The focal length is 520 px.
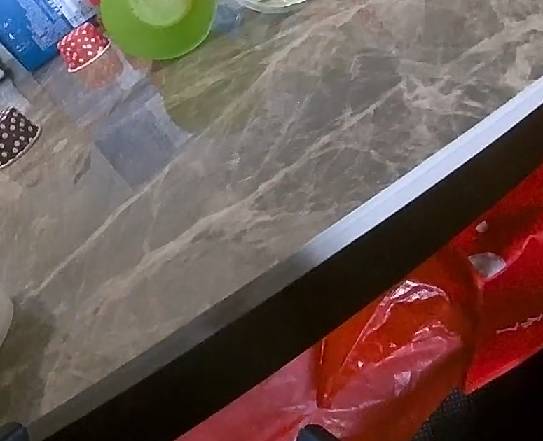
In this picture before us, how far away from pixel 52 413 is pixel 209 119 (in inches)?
6.08

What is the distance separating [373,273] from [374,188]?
28mm

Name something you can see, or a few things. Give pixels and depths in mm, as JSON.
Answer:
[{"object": "red plastic bag", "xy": [380, 367], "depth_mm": 339}]

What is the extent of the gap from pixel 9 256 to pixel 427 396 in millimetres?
311

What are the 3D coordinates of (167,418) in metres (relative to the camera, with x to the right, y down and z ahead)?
(-0.034, 0.066, 0.162)

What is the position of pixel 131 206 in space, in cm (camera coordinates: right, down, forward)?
(-6.1, -0.7, 22.4)

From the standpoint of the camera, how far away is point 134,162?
0.831ft

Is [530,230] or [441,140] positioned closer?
[441,140]

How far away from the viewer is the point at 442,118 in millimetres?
178

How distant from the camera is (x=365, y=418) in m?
0.335

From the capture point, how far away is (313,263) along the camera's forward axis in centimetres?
15.9

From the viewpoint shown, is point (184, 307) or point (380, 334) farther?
point (380, 334)

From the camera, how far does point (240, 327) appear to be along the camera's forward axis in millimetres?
158

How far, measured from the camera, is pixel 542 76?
0.564 ft

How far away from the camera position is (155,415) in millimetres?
160

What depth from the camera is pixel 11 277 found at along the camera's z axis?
0.759 feet

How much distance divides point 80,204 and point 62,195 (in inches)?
1.00

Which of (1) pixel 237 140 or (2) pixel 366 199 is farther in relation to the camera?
(1) pixel 237 140
